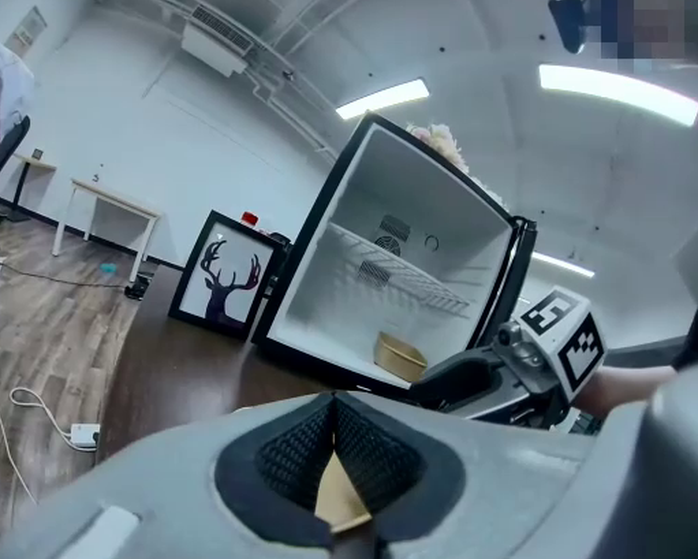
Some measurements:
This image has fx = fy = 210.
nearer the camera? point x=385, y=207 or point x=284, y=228 Should be point x=385, y=207.
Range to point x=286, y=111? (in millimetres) Estimated at 2499 mm.
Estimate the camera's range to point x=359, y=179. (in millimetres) It's about 505 mm away.
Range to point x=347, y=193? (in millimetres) 531 mm or so.
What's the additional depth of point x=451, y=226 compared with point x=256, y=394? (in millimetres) My estimate is 287 mm.
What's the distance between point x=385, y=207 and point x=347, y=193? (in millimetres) Best guess: 112 mm.
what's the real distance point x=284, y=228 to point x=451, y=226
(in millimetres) Best guess: 3218 mm.
